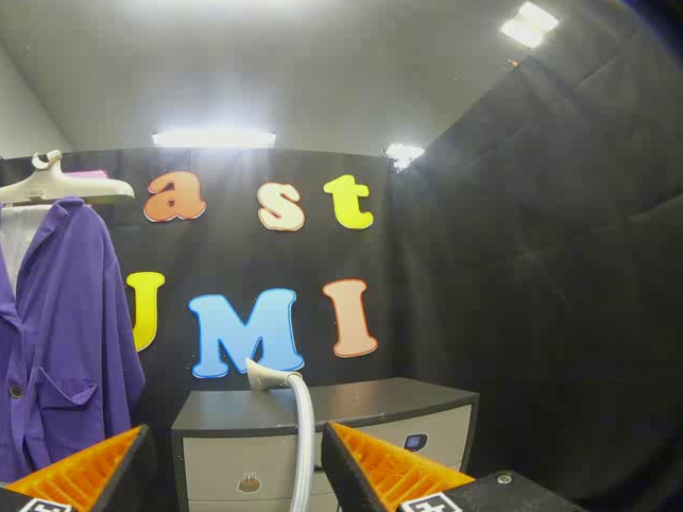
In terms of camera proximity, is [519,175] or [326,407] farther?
[519,175]

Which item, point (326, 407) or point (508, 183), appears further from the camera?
point (508, 183)

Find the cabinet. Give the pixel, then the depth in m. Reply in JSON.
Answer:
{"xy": [331, 406], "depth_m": 0.558}

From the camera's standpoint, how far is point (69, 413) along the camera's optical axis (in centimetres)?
33.1

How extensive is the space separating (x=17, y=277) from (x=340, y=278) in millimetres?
948

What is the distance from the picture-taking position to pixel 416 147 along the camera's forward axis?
3.426 metres

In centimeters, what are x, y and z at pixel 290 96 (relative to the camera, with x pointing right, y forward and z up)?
(-31.9, 256.2, 149.9)

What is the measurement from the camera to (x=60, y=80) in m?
1.686

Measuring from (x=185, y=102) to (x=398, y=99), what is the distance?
1788 mm

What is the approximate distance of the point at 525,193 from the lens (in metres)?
0.756

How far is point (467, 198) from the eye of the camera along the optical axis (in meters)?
0.963

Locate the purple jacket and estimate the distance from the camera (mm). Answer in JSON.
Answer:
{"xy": [34, 341], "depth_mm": 346}

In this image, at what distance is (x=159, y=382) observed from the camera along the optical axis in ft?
2.825

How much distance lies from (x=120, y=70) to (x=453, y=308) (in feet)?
8.916

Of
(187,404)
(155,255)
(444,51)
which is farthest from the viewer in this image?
(444,51)

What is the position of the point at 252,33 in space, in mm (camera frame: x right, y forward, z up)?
(-445, 1870, 1761)

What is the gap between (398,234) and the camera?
1271 millimetres

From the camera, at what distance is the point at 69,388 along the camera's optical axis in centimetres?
34.9

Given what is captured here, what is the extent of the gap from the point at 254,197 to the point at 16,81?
90.85 inches
